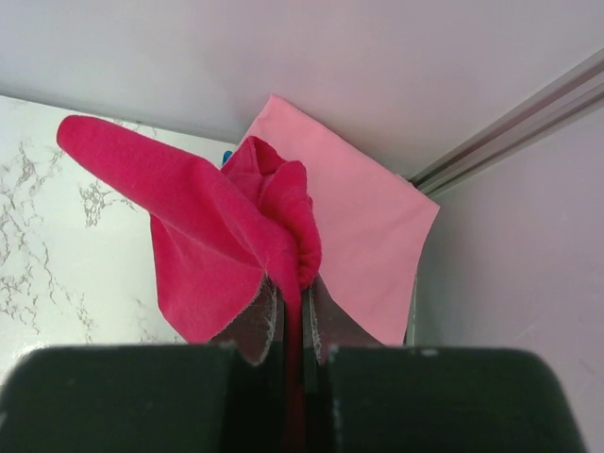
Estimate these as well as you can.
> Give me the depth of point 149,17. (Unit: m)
0.302 metres
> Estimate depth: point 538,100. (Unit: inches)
13.3 inches
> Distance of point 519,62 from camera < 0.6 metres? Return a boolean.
true
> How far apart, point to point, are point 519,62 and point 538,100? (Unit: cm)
5.5 centimetres
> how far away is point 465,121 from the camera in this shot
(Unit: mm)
392 millimetres
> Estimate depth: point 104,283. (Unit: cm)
41.3 centimetres
